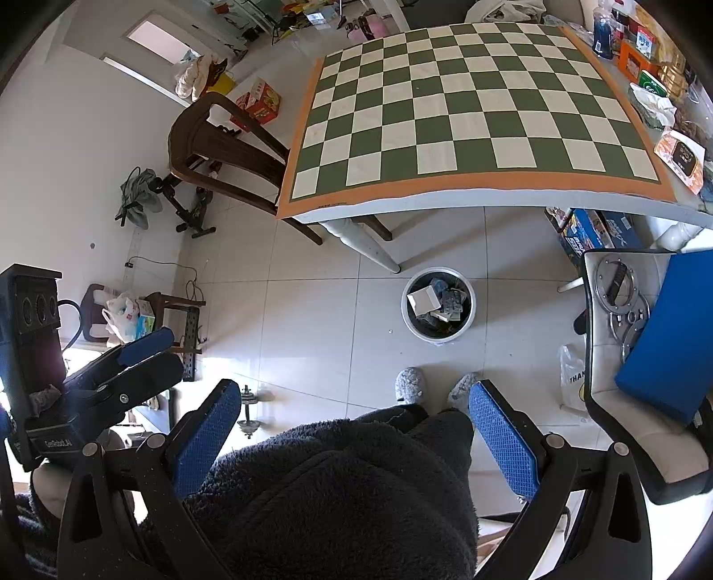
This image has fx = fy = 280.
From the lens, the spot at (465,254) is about 43.4 inches away.
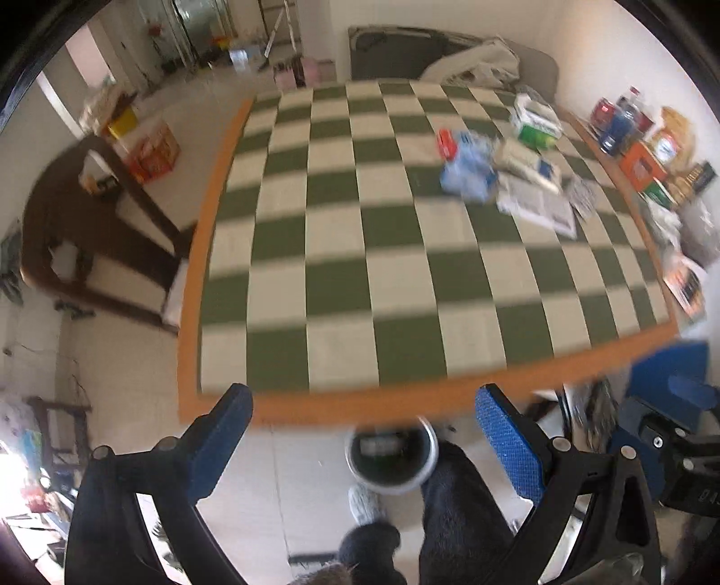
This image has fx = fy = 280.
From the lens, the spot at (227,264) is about 14.2 inches away.
